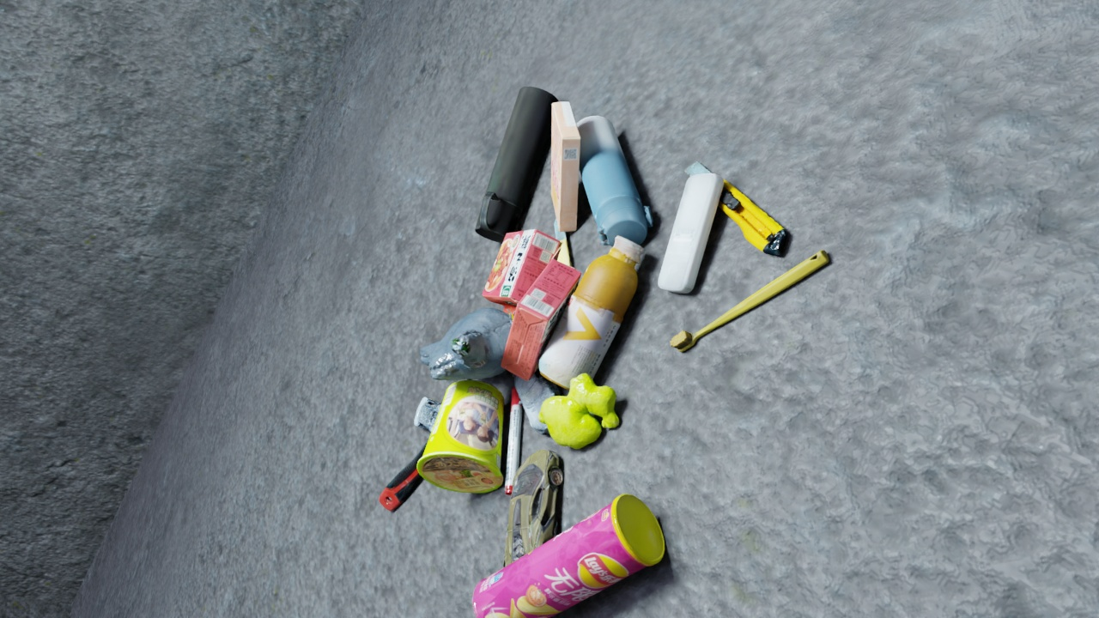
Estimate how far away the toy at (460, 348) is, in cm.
106.5
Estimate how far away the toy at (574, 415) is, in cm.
90.4
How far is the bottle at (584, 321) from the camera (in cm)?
93.6
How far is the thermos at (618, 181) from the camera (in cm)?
101.9
